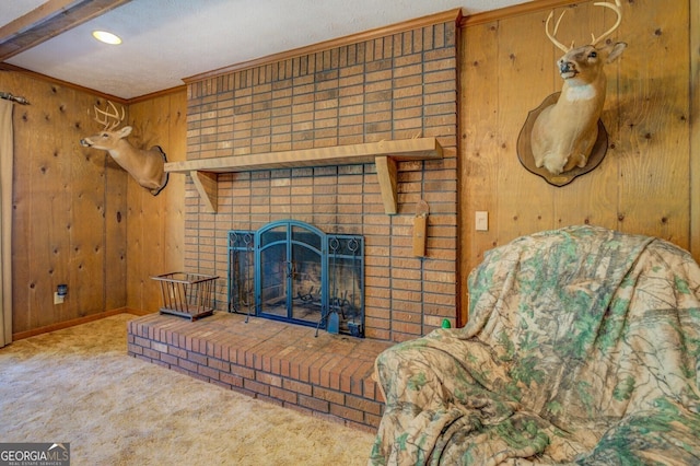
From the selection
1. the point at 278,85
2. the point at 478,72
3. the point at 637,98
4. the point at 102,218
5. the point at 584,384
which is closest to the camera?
the point at 584,384

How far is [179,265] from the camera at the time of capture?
3262 mm

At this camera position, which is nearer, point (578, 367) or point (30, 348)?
point (578, 367)

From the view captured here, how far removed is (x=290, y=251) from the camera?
2551mm

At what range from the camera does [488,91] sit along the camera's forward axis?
2057mm

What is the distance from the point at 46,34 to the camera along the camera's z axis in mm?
2107

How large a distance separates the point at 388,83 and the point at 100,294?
11.4 ft

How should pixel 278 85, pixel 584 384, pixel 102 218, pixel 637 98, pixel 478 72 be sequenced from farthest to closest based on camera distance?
pixel 102 218
pixel 278 85
pixel 478 72
pixel 637 98
pixel 584 384

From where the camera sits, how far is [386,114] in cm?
223

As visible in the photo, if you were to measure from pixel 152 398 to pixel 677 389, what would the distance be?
2432 millimetres

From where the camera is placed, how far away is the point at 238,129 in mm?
2770

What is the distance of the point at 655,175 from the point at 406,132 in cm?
132

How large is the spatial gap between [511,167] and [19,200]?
385 centimetres

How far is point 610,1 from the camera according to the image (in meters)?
1.83

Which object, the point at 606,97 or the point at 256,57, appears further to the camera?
the point at 256,57

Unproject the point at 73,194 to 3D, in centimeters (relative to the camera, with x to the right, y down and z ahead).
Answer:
(-263, -37, 323)

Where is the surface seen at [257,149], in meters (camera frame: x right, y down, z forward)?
(-0.73, -0.66, 2.69)

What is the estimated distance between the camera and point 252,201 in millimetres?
2748

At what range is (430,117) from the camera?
2.11 meters

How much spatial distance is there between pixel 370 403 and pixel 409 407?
0.63 meters

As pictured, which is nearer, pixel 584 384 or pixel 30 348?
pixel 584 384

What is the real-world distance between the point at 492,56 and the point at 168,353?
2.89m

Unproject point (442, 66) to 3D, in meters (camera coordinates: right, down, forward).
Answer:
(0.56, -1.02, 2.07)
